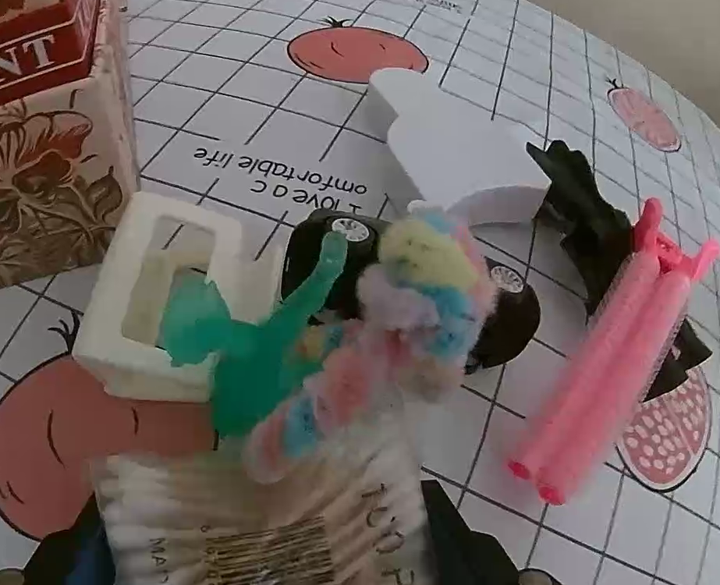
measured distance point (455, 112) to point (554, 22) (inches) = 10
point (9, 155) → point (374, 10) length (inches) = 11
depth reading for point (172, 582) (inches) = 3
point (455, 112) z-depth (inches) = 9
